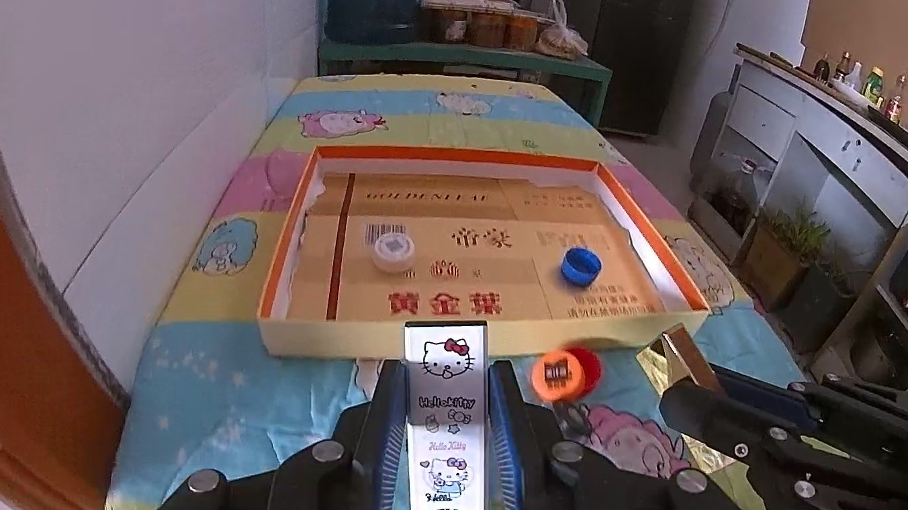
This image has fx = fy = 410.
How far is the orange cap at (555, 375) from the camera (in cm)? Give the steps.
Physical size: about 3.0 cm
Edge pixels: (531, 380), (583, 371)
Size in the image = sqrt((583 - 531)^2 + (380 - 371)^2) = 53 px
Depth = focal length * physical size / size in the image = 410 * 3.0 / 53 = 23.2 cm
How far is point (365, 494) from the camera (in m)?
0.069
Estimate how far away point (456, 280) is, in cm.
29.4
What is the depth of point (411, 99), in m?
0.614
